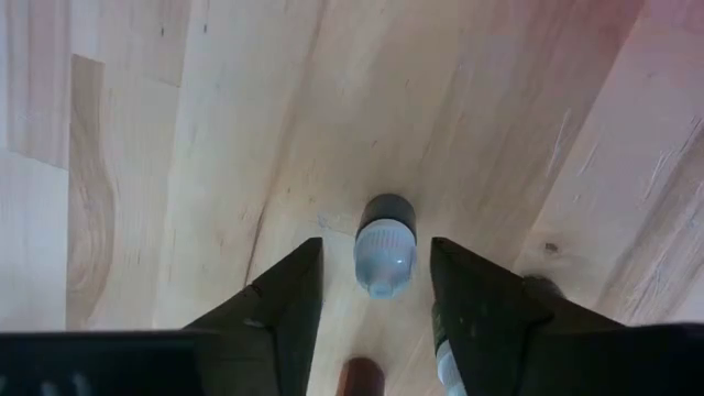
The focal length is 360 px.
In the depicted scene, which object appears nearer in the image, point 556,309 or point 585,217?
point 556,309

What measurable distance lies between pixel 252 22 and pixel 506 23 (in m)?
0.080

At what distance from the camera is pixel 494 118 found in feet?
0.378

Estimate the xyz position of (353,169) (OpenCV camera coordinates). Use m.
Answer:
(0.001, -0.010, 0.127)

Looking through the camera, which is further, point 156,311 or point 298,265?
point 156,311

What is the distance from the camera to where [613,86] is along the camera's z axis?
0.351 ft

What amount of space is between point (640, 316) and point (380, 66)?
0.127 metres

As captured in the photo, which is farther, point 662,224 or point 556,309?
point 662,224

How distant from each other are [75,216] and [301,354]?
13.3 cm

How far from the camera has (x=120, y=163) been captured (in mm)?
141

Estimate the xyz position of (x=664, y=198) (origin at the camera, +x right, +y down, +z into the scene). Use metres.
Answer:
(0.101, 0.001, 0.114)

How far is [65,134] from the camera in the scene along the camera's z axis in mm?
141

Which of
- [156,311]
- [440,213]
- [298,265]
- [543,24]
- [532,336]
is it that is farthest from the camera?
[156,311]

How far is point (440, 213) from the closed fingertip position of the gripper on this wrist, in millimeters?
31

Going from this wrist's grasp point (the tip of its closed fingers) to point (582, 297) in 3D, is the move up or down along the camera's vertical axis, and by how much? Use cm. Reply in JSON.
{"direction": "down", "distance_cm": 1.8}

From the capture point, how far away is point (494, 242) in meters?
0.127

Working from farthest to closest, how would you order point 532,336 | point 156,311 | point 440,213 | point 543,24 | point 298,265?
1. point 156,311
2. point 440,213
3. point 543,24
4. point 298,265
5. point 532,336

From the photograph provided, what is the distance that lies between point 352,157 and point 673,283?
0.118m

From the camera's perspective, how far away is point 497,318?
0.071m

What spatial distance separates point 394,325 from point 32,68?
0.171m

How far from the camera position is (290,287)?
0.073 metres

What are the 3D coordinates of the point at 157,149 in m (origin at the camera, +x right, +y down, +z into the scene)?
(-0.074, -0.018, 0.137)

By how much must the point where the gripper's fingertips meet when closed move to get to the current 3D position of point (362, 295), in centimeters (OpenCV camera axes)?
(-0.6, 2.0, 3.2)

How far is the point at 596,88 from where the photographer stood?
0.108 meters

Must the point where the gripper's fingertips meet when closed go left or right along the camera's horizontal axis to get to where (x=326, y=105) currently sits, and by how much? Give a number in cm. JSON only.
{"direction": "left", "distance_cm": 1.9}

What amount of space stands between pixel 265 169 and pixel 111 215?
7.3cm

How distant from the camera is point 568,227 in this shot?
0.399 ft
